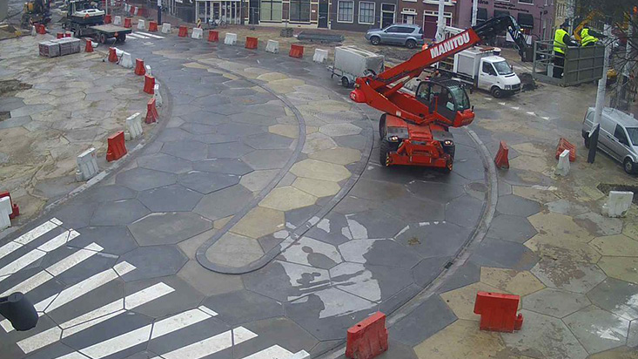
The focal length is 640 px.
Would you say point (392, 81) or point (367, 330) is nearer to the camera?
point (367, 330)

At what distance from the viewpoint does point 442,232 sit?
60.4ft

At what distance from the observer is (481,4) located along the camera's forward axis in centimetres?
5409

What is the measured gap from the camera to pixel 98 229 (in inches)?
686

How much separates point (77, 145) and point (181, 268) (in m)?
10.4

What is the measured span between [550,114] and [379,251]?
18.5 meters

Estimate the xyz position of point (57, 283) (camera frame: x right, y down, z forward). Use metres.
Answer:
(-6.08, 2.42, 14.90)

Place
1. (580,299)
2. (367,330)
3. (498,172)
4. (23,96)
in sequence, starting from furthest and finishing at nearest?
(23,96), (498,172), (580,299), (367,330)

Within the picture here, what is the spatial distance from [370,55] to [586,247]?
18.0 meters

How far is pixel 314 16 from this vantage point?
55358 mm

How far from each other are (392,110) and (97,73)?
19629 mm

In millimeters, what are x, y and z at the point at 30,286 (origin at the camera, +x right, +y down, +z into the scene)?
(-6648, 2460, 14769)

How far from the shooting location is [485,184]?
22.2 meters

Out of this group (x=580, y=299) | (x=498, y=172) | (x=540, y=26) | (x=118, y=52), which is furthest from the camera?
(x=540, y=26)

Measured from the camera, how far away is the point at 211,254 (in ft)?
53.9

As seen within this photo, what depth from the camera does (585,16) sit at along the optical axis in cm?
3983

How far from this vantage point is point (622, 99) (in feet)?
113

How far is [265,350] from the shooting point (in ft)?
42.1

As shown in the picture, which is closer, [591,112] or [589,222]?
[589,222]

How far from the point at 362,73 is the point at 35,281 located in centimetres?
2142

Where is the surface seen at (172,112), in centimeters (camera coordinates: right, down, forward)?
(-643, -293, 2817)

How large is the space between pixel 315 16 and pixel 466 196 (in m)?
37.6

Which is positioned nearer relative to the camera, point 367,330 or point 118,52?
point 367,330
